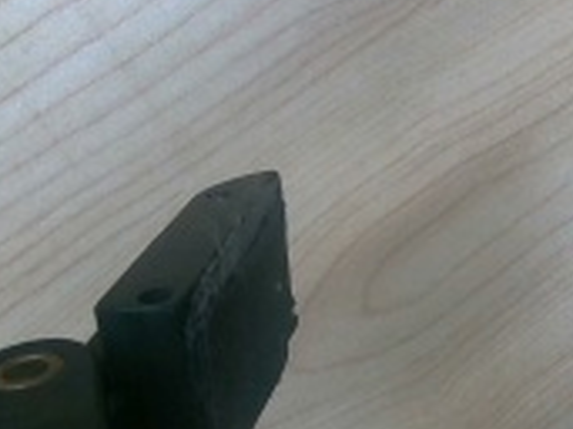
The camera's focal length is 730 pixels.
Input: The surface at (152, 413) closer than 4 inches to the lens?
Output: yes
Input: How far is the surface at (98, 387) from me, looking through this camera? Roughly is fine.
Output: 8 centimeters
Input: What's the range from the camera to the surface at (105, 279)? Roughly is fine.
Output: 17 centimeters
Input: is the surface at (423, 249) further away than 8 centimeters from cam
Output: yes
